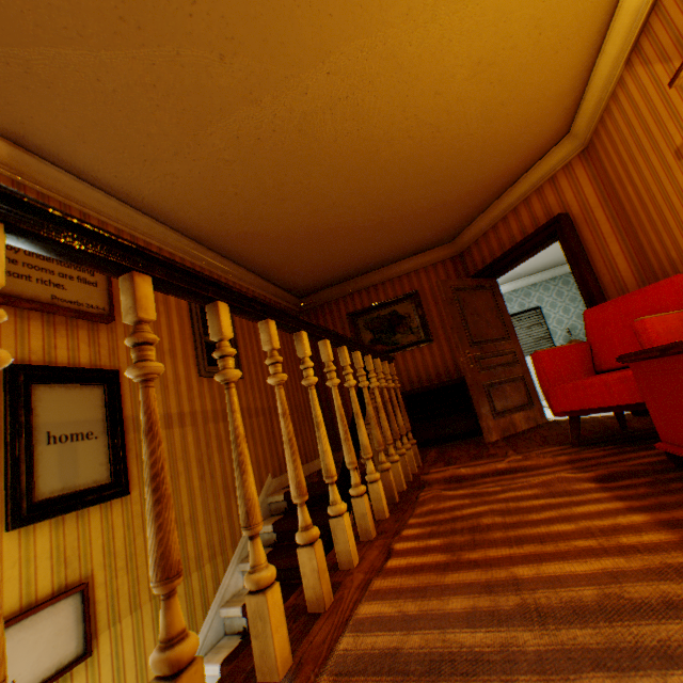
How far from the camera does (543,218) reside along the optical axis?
4.44 metres

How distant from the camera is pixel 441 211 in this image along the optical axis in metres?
4.92

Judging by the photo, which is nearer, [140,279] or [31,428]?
[140,279]

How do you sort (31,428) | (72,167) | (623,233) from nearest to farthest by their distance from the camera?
(31,428) → (72,167) → (623,233)

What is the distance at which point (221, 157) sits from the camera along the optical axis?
10.2 feet

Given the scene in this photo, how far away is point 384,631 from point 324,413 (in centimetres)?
544

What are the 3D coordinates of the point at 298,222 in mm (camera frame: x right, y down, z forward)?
(-552, -1520, 4363)

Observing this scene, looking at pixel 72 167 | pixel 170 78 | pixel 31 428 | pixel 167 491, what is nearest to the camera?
pixel 167 491

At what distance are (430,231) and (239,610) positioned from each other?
5316 millimetres

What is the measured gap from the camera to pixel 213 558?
3252 mm

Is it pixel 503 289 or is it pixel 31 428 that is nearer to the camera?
pixel 31 428

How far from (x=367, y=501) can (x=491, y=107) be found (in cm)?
367

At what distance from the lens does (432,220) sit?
510 cm

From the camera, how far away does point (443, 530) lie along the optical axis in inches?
68.2

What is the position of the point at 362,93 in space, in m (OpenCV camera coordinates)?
(0.17, -2.05, 2.83)

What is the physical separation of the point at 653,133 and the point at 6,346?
511 cm

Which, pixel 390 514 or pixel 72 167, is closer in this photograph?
pixel 390 514

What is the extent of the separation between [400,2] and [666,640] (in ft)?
10.8

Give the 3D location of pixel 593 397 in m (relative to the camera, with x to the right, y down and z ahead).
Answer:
(1.89, 0.42, 2.56)

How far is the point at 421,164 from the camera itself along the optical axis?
3.85m

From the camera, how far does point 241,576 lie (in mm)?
3488

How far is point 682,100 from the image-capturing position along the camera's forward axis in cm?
245

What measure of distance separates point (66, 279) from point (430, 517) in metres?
3.11
